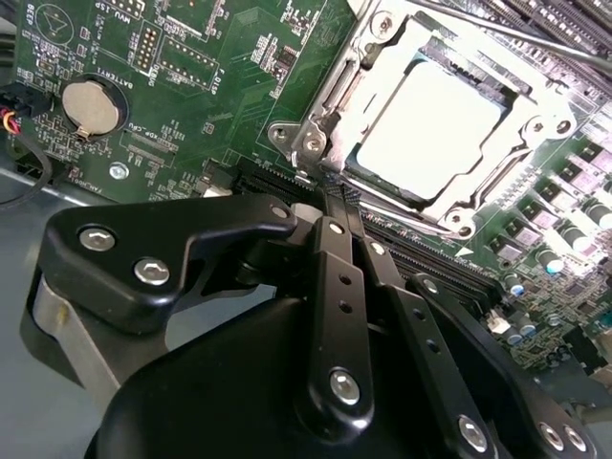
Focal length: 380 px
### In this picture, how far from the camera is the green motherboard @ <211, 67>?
Approx. 5.3 inches

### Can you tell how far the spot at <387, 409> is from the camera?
Approx. 2.8 inches

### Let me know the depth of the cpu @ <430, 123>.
Approx. 5.4 inches

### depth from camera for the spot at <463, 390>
Approx. 2.9 inches

